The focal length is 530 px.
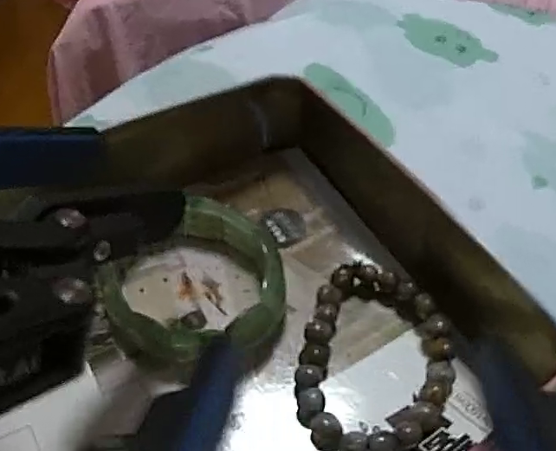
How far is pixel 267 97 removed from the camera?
0.20 metres

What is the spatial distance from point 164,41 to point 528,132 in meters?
0.64

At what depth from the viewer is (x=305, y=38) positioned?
296 millimetres

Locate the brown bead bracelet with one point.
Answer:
(378, 371)

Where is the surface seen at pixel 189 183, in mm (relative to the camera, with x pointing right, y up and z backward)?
(-37, 17, -216)

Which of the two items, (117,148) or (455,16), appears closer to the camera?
(117,148)

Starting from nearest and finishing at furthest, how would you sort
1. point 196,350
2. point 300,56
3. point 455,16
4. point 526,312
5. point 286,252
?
point 526,312, point 196,350, point 286,252, point 300,56, point 455,16

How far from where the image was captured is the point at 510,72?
275 mm

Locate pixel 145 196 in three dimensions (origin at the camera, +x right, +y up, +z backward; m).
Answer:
(-0.036, 0.007, -0.139)

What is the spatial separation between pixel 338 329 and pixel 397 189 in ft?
0.17

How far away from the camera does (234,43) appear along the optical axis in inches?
11.62

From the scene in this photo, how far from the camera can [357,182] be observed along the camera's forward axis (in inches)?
7.63

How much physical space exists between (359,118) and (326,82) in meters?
0.03

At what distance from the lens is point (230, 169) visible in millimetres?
223

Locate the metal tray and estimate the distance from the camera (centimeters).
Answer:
(414, 219), 16.7 centimeters

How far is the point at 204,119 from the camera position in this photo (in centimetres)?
19.4

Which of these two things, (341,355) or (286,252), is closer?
(341,355)

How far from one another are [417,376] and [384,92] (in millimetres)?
156

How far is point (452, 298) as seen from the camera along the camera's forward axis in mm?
166
